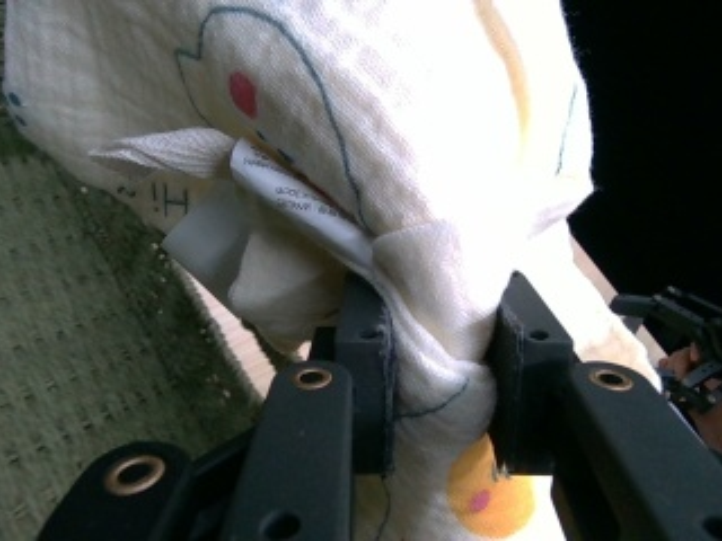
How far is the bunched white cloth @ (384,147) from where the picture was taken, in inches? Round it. Somewhere near 3 in.
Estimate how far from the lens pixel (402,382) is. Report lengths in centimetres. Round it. Approximately 9 cm.
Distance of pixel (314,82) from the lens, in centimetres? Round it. About 8 cm from the camera.
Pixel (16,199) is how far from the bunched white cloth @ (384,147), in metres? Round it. It's about 0.27 m.
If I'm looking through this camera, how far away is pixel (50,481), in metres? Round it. 0.22 m, roughly.
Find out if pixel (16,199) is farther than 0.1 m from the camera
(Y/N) Y
